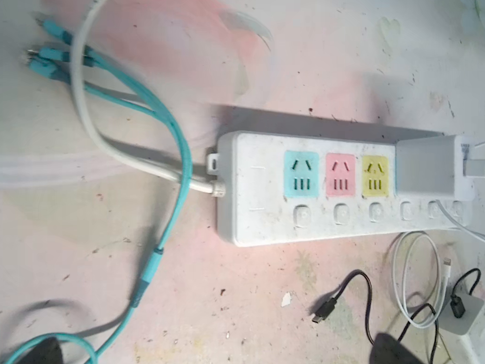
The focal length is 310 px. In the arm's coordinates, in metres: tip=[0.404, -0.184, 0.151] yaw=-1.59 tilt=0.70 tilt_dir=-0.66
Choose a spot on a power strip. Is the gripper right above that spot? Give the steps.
Power strip: at (308, 189)
Spot straight below the gripper: (128, 254)
Error right in the picture ≈ 0.129 m
Error up in the picture ≈ 0.040 m
Picture right, in the arm's axes = (cos(yaw), sin(yaw)) = (cos(-1.59), sin(-1.59)) = (-0.019, -1.000)
Picture up, in the arm's axes = (-sin(yaw), cos(yaw)) = (1.000, -0.019)
Move = error right * picture right + error up * picture up = 0.129 * (-0.019, -1.000) + 0.040 * (1.000, -0.019) = (0.038, -0.130) m
Target = tip + move = (0.404, -0.184) + (0.038, -0.130) = (0.442, -0.314) m
Distance to move = sqrt(0.038^2 + (-0.130)^2) = 0.135 m
Lined up (within 0.02 m)? 0.135 >= 0.02, so no
